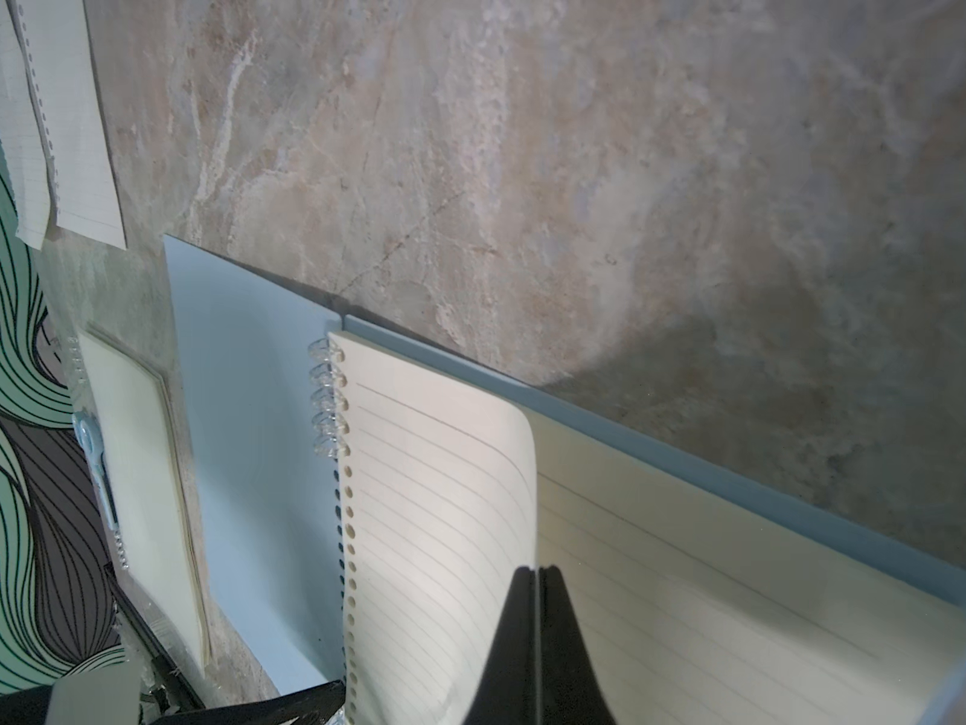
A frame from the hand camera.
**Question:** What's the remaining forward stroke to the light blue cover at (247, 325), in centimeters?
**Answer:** 12.0 cm

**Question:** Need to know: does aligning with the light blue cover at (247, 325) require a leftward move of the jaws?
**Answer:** Yep

